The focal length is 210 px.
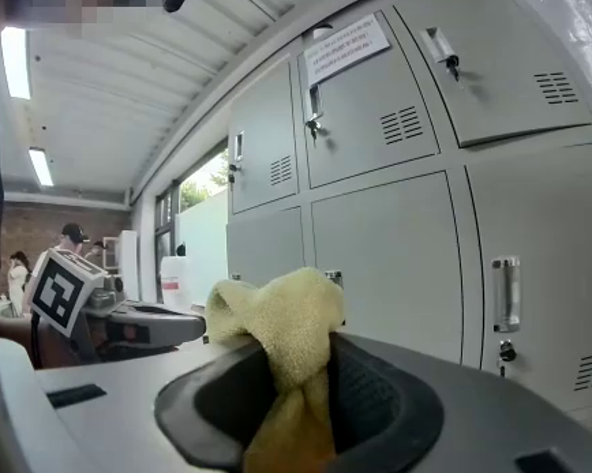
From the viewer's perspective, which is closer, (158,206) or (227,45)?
(227,45)

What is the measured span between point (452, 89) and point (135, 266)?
442.1 cm

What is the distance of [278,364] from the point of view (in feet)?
0.273

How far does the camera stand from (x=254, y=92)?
23.54 inches

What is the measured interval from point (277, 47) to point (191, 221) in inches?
88.77

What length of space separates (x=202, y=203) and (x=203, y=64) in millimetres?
1537

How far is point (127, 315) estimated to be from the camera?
17.8 centimetres

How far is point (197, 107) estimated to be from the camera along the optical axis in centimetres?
171.7

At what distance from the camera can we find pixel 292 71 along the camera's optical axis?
1.618 ft

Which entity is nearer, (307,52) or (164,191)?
(307,52)

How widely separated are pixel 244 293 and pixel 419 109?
1.320 ft

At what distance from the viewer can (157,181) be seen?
2.993m

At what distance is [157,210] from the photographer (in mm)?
3570

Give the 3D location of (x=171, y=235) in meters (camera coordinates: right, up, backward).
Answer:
(-1.966, 0.012, -2.980)

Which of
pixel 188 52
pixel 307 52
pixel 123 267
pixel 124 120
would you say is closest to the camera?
pixel 307 52

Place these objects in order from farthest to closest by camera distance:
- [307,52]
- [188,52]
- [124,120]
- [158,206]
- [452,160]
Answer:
[158,206] → [124,120] → [188,52] → [307,52] → [452,160]

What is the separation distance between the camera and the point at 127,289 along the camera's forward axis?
120.31 inches

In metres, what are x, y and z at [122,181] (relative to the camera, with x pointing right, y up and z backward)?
(-3.469, 1.057, -3.341)

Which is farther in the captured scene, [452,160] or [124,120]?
[124,120]

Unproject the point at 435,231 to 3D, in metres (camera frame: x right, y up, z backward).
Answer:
(0.219, 0.007, -0.285)

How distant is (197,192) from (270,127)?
7.976 feet

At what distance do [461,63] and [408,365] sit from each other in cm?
46.0

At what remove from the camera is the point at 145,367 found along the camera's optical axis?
5.2cm
